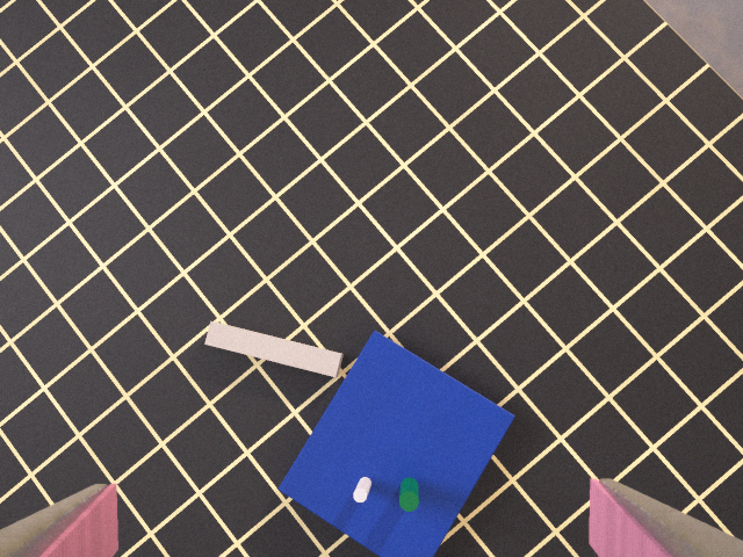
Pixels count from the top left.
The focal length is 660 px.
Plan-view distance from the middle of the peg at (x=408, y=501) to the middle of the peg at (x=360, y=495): 2 centimetres
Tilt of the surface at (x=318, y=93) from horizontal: 0 deg
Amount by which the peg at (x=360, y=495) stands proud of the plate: 3 centimetres
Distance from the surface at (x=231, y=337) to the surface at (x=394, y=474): 10 centimetres
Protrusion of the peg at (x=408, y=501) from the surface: 3 centimetres
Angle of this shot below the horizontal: 82 deg
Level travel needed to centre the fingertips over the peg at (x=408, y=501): 3 centimetres
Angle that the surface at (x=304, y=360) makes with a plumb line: 90 deg
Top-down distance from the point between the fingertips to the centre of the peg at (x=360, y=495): 3 centimetres
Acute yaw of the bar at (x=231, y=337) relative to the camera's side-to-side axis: 14 deg
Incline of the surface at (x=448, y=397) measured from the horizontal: 0 deg
